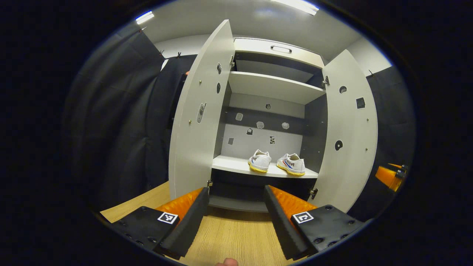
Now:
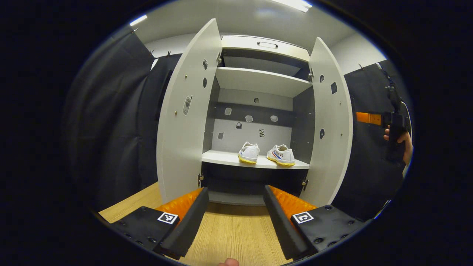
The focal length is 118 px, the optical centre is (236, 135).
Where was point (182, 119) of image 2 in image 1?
[195, 127]
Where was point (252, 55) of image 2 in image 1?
[265, 59]
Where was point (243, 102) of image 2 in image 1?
[254, 107]
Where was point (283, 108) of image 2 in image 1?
[295, 115]
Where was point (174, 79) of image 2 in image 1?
[188, 85]
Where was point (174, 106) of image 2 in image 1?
[188, 115]
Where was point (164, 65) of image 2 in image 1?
[174, 67]
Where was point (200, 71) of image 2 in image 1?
[214, 76]
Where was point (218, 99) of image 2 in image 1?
[229, 104]
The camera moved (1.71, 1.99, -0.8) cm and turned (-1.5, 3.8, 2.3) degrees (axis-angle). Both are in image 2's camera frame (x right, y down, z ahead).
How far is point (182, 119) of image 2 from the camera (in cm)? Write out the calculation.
Same point in image 1: (195, 127)
Lens distortion: small
With the camera's turn undone = (195, 127) rotated by (1.5, -3.8, -2.3) degrees = (186, 126)
Parallax in y = 126 − 119 = 7 px, too small to triangulate
Depth ≈ 24.8 cm
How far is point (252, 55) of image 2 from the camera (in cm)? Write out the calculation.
Same point in image 1: (265, 59)
Lens distortion: too large to triangulate
Depth ≈ 48.3 cm
